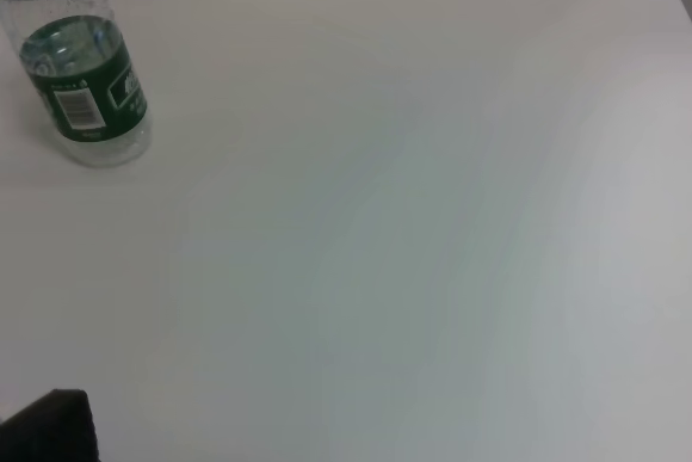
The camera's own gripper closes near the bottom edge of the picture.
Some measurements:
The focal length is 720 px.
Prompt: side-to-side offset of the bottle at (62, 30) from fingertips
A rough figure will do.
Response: left by 17 cm

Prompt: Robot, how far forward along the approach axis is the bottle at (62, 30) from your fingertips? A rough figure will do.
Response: about 31 cm

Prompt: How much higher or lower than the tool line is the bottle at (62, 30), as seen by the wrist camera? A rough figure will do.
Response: up by 5 cm

